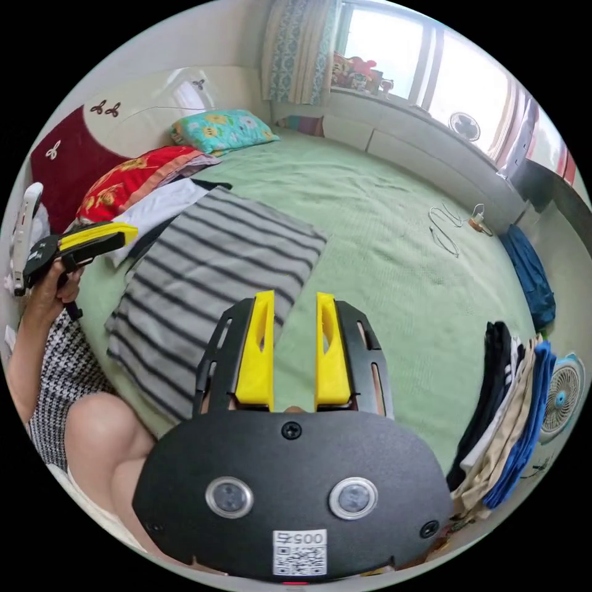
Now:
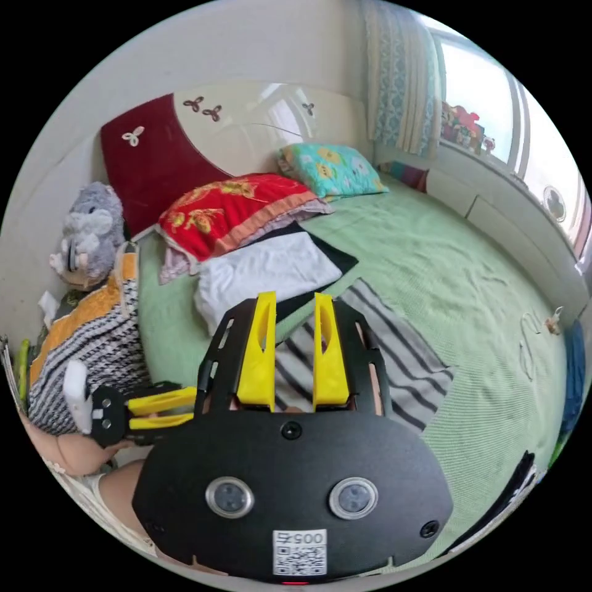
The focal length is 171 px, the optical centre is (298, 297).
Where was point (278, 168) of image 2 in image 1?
[172, 141]
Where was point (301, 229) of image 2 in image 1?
[186, 178]
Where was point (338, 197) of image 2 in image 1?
[226, 150]
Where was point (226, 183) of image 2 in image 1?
[125, 163]
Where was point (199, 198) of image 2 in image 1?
[104, 181]
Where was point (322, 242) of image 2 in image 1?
[202, 181]
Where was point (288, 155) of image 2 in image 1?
[178, 127]
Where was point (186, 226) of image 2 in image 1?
[96, 205]
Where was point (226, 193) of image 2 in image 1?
[124, 170]
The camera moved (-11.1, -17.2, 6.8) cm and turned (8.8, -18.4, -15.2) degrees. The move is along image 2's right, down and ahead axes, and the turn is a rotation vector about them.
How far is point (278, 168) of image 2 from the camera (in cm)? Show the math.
Same point in image 1: (172, 141)
Lens distortion: too large to triangulate
Depth: about 63.7 cm
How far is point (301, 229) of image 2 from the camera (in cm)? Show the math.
Same point in image 1: (186, 178)
Lens distortion: too large to triangulate
Depth: about 45.2 cm
